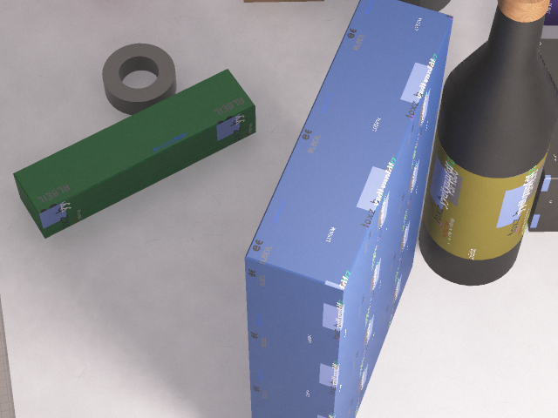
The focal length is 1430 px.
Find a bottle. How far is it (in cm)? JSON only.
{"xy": [489, 150], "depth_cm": 91.2}
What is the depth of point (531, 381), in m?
1.027
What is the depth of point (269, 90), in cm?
116.0
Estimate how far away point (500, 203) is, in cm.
96.6
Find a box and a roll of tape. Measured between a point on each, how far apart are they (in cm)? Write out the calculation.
Box: at (135, 152), depth ≈ 108.3 cm
Roll of tape: at (131, 64), depth ≈ 115.9 cm
Gap across the image ≈ 7.6 cm
Depth gap = 115.9 − 108.3 = 7.6 cm
Total distance = √(gap across the image² + depth gap²) = √(7.6² + 7.6²) = 10.7 cm
